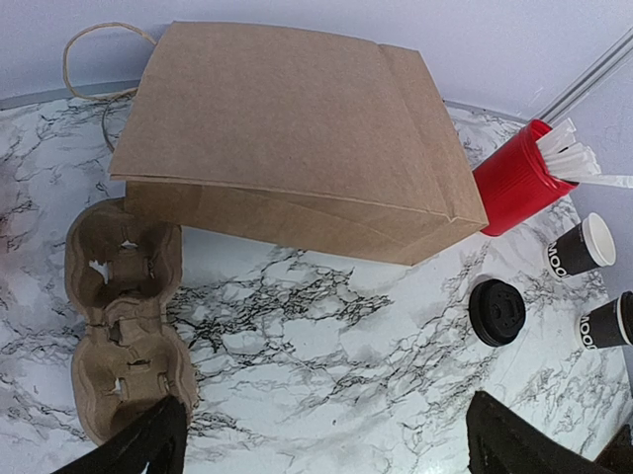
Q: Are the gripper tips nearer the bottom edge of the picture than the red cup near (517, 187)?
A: Yes.
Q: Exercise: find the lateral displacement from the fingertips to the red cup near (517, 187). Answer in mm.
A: Should be 243 millimetres right.
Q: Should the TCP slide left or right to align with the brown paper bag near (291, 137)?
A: Hmm, left.
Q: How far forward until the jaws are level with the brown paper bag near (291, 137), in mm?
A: Close to 170 millimetres.
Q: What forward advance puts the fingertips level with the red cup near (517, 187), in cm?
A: That'd be 30.1 centimetres.
